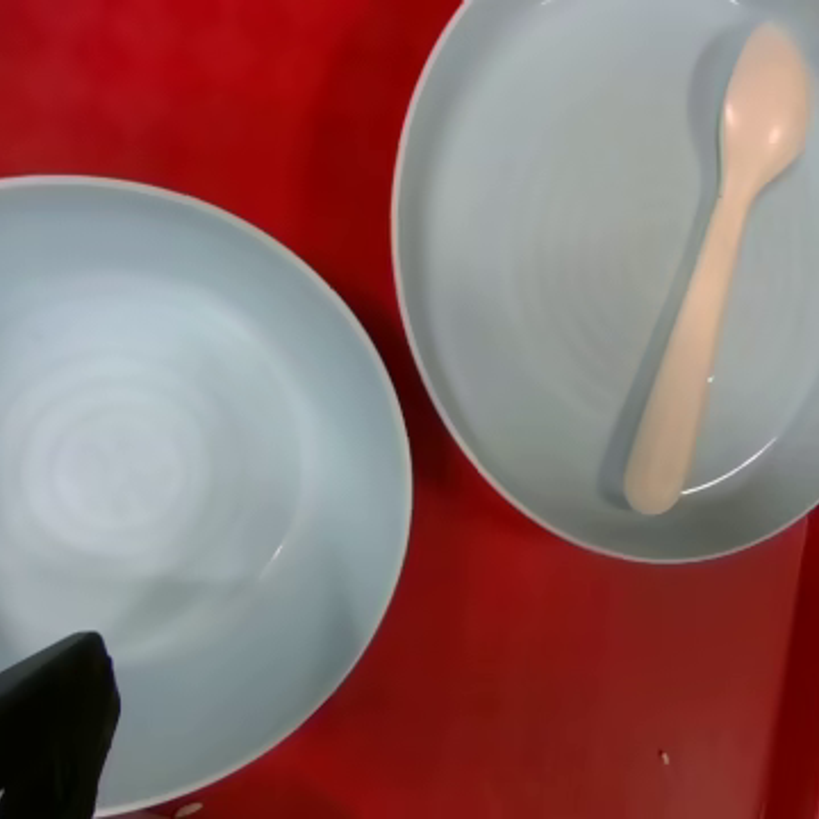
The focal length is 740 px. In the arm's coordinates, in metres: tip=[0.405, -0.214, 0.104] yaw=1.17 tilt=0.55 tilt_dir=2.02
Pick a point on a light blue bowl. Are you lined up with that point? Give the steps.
Light blue bowl: pixel (80, 440)
Going straight down, the gripper lands at: (342, 537)
Offset right in the picture ~ -0.057 m
Offset up in the picture ~ 0.021 m
Picture right, in the arm's axes = (cos(yaw), sin(yaw)) = (cos(1.17), sin(1.17)) = (0.390, 0.921)
Picture up, in the arm's axes = (-sin(yaw), cos(yaw)) = (-0.921, 0.390)
Move = offset right * picture right + offset up * picture up = -0.057 * (0.390, 0.921) + 0.021 * (-0.921, 0.390) = (-0.042, -0.044) m
Goal = tip + move = (0.405, -0.214) + (-0.042, -0.044) = (0.363, -0.258) m
Distance to move = sqrt((-0.042)**2 + (-0.044)**2) = 0.061 m
Lined up (within 0.02 m)? 0.061 >= 0.02, so no
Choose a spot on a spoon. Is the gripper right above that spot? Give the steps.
Spoon: pixel (767, 92)
Going straight down, the gripper lands at: (342, 537)
Offset right in the picture ~ 0.137 m
Offset up in the picture ~ 0.128 m
Picture right, in the arm's axes = (cos(yaw), sin(yaw)) = (cos(1.17), sin(1.17)) = (0.390, 0.921)
Picture up, in the arm's axes = (-sin(yaw), cos(yaw)) = (-0.921, 0.390)
Move = offset right * picture right + offset up * picture up = 0.137 * (0.390, 0.921) + 0.128 * (-0.921, 0.390) = (-0.064, 0.176) m
Goal = tip + move = (0.405, -0.214) + (-0.064, 0.176) = (0.341, -0.038) m
Distance to move = sqrt((-0.064)**2 + 0.176**2) = 0.187 m
Lined up (within 0.02 m)? 0.187 >= 0.02, so no
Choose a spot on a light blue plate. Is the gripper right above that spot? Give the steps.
Light blue plate: pixel (556, 167)
Going straight down, the gripper lands at: (342, 537)
Offset right in the picture ~ 0.066 m
Offset up in the picture ~ 0.098 m
Picture right, in the arm's axes = (cos(yaw), sin(yaw)) = (cos(1.17), sin(1.17)) = (0.390, 0.921)
Picture up, in the arm's axes = (-sin(yaw), cos(yaw)) = (-0.921, 0.390)
Move = offset right * picture right + offset up * picture up = 0.066 * (0.390, 0.921) + 0.098 * (-0.921, 0.390) = (-0.065, 0.099) m
Goal = tip + move = (0.405, -0.214) + (-0.065, 0.099) = (0.340, -0.115) m
Distance to move = sqrt((-0.065)**2 + 0.099**2) = 0.118 m
Lined up (within 0.02 m)? 0.118 >= 0.02, so no
